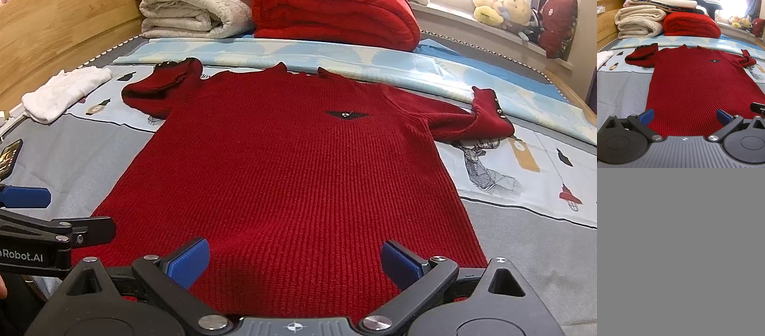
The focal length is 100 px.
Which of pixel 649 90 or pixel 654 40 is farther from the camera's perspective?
pixel 654 40

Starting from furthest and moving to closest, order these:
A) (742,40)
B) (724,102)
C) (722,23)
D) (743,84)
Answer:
(722,23) → (742,40) → (743,84) → (724,102)

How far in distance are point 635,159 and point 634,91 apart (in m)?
0.347

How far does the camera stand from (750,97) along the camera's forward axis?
12.50 inches

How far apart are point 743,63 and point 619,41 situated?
3.857 ft

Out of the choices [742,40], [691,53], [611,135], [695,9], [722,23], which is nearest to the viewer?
[611,135]

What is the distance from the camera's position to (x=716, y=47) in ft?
2.251

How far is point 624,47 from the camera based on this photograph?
0.686 meters

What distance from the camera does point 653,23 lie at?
76.6 centimetres

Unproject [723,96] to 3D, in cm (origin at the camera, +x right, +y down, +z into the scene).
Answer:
(15.3, 4.4, 32.5)

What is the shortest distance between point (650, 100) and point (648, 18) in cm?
88.0

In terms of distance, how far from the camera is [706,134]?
22.4 cm

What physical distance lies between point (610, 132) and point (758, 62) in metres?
0.925

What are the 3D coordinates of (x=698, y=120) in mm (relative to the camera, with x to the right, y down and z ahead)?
(48, 104, 258)

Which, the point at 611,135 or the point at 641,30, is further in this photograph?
the point at 641,30

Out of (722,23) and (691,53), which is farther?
(722,23)

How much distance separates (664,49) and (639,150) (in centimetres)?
58.5

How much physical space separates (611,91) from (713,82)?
44.4 centimetres

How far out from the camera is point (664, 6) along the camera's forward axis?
2.401 feet

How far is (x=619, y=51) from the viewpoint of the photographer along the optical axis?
2.088 feet

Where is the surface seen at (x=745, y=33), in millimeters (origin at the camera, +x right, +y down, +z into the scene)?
(1024, -836, 1130)

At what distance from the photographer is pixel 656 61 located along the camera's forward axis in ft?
1.534

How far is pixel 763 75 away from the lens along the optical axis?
47.4cm
